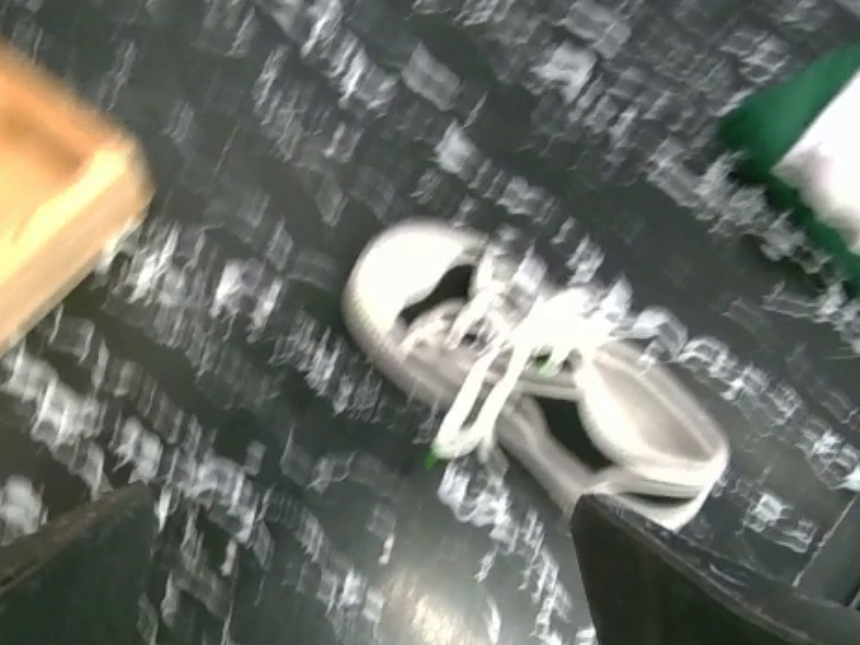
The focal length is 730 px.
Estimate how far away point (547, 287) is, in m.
0.488
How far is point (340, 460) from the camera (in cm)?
43.6
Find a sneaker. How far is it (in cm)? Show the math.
Pixel: (528, 368)
Edges: (346, 288), (717, 477)
Size in the image = √((717 - 346)² + (477 - 288)²) = 416 px
Actual size ≈ 23.3 cm
Distance = focal length · actual size / size in the image = 730 · 23.3 / 416 = 40.9 cm
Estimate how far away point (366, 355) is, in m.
0.459
